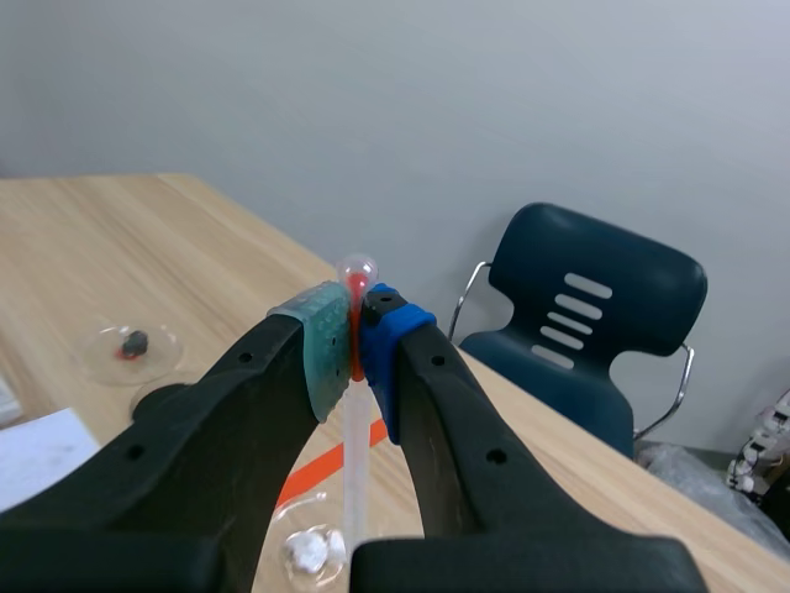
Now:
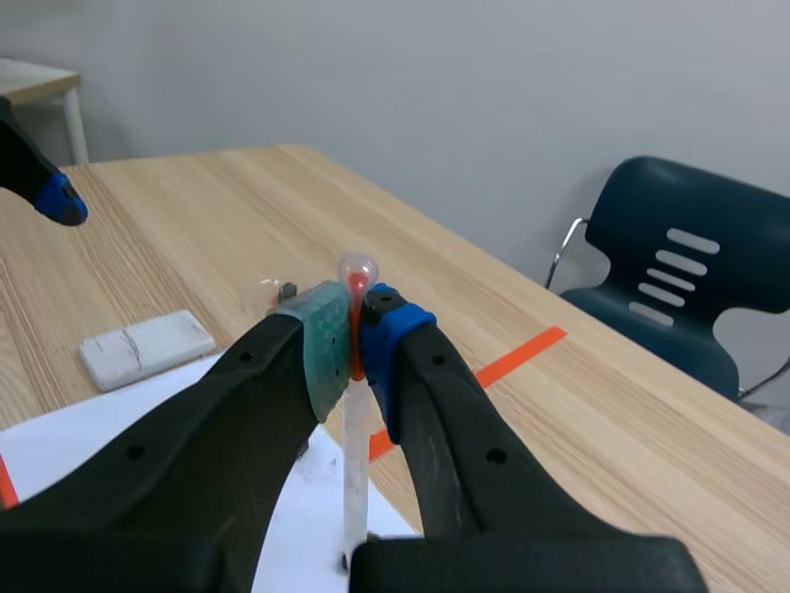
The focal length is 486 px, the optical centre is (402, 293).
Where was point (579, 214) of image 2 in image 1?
[482, 258]
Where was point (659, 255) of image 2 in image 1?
[558, 299]
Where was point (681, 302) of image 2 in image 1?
[580, 345]
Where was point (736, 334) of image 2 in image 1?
[630, 376]
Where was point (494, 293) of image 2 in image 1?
hidden
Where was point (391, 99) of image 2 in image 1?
[292, 134]
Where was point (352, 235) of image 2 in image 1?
[229, 275]
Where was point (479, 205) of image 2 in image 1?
[383, 246]
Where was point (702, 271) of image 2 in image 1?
[598, 315]
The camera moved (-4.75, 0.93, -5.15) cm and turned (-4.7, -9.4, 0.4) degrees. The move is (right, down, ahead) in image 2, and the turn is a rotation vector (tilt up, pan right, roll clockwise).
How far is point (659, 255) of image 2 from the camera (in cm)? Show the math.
Match in image 1: (558, 299)
Lens distortion: small
Corrected for the turn = (558, 299) rotated by (4.7, 9.4, -0.4) degrees = (652, 257)
Disparity in x = 652 - 659 = -7 px, too small to triangulate
Estimated depth ≈ 107.5 cm
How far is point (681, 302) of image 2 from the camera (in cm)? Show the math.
Match in image 1: (580, 345)
Lens distortion: small
Corrected for the turn = (580, 345) rotated by (4.7, 9.4, -0.4) degrees = (676, 306)
Disparity in x = 676 - 681 = -5 px, too small to triangulate
Estimated depth ≈ 111.8 cm
